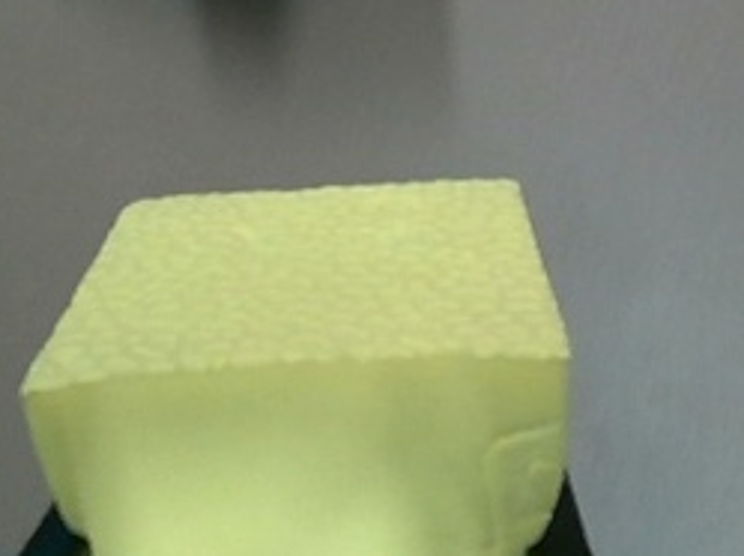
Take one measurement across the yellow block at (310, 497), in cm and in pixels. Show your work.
Actual span ~ 5.4 cm
Endpoints: (58, 497), (554, 497)
Span in the image = 554 - 58 = 496 px
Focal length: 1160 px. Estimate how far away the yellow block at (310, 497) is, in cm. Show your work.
Distance = focal length * actual span / span in the image = 1160 * 5.4 / 496 = 12.6 cm
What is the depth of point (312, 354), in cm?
12.3
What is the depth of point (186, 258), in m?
0.151
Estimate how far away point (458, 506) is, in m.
0.126
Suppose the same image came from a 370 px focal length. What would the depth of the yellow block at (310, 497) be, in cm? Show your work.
Distance = focal length * actual span / span in the image = 370 * 5.4 / 496 = 4.0 cm
